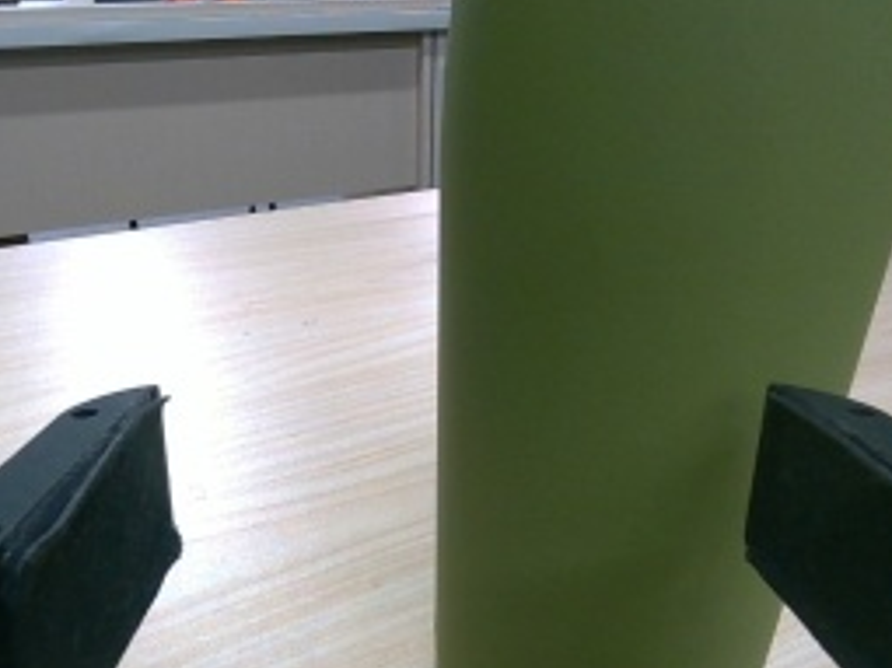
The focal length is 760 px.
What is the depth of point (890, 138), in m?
0.10
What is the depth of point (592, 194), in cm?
9.8
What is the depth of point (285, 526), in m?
0.25
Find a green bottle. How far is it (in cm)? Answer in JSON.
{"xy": [690, 92], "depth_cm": 9.0}
